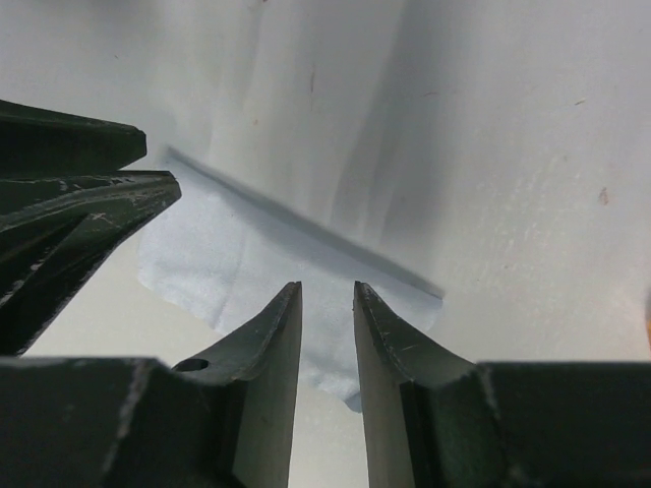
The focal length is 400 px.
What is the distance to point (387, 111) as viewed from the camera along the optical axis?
0.484ft

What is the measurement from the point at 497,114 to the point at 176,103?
0.425ft

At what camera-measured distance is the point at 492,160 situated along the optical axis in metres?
0.142

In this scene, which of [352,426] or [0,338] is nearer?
[0,338]

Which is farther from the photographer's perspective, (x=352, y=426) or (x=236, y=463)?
(x=352, y=426)

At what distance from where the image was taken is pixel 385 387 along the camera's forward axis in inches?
2.71

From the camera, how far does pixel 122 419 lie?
0.105 feet

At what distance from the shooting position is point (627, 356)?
14.7cm

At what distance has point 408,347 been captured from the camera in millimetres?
87

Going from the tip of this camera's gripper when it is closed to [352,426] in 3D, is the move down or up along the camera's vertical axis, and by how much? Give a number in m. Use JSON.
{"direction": "down", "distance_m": 0.069}

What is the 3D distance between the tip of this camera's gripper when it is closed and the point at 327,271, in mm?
22

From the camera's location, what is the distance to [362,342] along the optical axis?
0.112 metres

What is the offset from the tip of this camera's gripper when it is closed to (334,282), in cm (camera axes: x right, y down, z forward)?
(0.3, -0.2, 2.1)

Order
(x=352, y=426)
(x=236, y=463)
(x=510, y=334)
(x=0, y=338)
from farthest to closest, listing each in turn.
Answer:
(x=352, y=426)
(x=510, y=334)
(x=0, y=338)
(x=236, y=463)

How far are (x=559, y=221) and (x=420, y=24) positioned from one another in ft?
0.279

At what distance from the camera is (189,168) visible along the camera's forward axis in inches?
6.95

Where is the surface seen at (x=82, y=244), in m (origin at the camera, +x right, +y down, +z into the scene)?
(-0.077, -0.001, 0.122)

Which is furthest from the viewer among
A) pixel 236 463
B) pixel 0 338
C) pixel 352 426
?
pixel 352 426

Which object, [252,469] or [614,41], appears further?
[614,41]

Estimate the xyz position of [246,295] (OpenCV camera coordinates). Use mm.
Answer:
(-39, 23, 185)

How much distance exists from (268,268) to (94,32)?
12.8cm

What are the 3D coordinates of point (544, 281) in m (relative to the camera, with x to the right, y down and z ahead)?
(0.080, 0.013, 0.148)

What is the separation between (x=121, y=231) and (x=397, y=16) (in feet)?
0.395

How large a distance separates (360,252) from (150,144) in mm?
107

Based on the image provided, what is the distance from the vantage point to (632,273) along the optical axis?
13.9cm

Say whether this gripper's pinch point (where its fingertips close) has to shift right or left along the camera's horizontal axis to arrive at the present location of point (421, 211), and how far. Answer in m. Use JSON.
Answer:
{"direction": "right", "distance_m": 0.037}

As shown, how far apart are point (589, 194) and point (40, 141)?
0.582 feet
